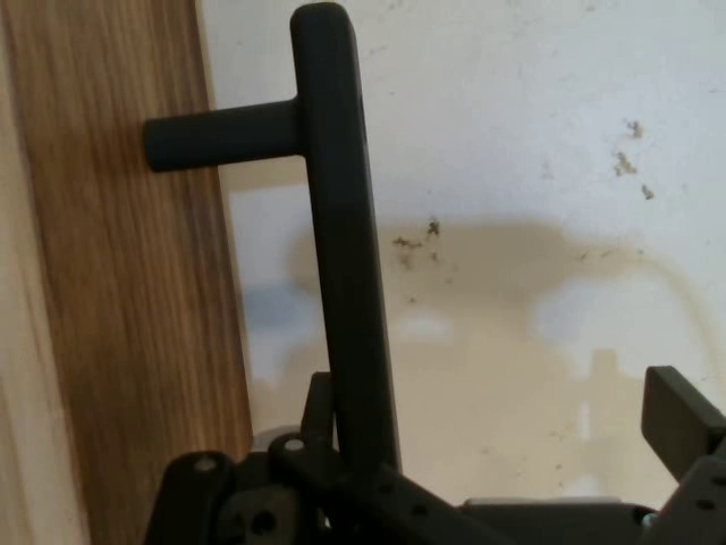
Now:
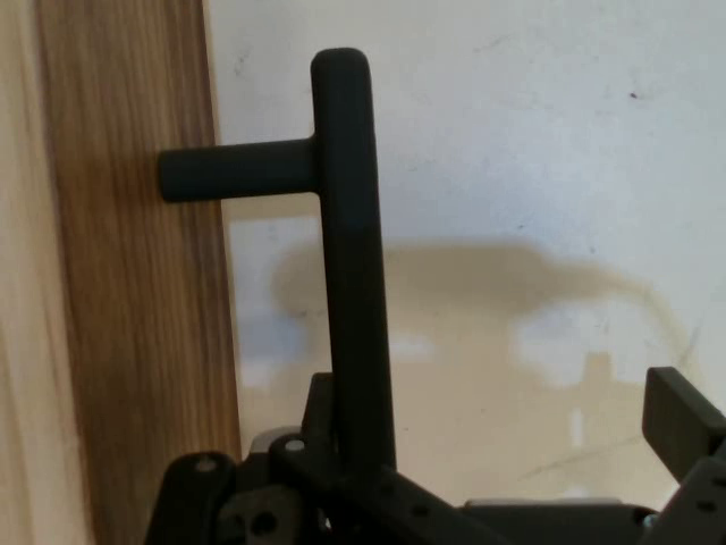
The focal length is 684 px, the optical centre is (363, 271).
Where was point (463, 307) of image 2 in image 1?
out of view
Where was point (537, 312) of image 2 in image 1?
out of view
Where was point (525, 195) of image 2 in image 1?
out of view
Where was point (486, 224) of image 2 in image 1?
out of view
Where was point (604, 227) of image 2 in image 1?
out of view
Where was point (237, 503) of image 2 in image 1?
on the gripper
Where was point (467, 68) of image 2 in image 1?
out of view
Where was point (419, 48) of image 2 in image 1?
out of view
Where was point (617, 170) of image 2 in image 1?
out of view
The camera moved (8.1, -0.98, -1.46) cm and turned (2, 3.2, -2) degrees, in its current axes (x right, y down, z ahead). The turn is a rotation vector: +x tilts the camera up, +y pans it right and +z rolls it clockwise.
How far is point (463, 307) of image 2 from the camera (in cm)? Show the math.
In image 1: out of view, so can't triangulate
Depth by eye ≈ 23.8 cm
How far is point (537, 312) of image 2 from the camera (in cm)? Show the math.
In image 1: out of view, so can't triangulate
Depth by eye ≈ 23.5 cm
